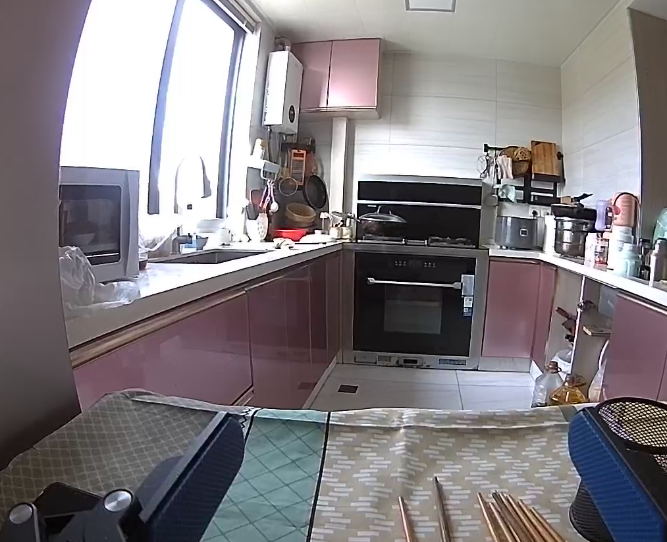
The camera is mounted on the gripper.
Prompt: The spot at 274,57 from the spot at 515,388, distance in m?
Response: roughly 2.59 meters

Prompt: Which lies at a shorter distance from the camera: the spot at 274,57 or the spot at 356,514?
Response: the spot at 356,514

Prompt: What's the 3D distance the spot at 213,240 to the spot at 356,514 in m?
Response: roughly 1.84 meters

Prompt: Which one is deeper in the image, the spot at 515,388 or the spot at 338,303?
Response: the spot at 338,303

